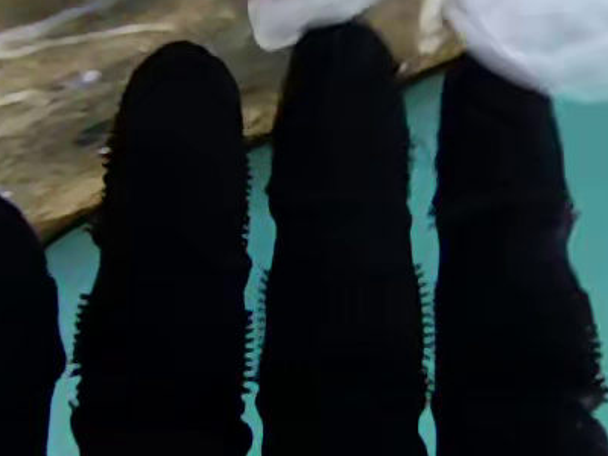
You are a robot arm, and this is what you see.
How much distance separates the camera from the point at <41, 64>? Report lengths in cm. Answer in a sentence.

I'd say 12.6 centimeters.

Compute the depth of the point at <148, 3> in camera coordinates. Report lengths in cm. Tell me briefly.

About 12.2 centimeters.

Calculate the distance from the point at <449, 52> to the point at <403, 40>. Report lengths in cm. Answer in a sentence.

I get 2.3 centimeters.

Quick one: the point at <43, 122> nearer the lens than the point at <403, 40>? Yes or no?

Yes

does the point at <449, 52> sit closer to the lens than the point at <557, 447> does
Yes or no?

No

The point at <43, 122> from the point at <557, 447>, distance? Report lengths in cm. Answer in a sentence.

The distance is about 9.9 centimeters.

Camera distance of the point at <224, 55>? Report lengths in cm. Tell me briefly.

Close to 15.1 centimeters.

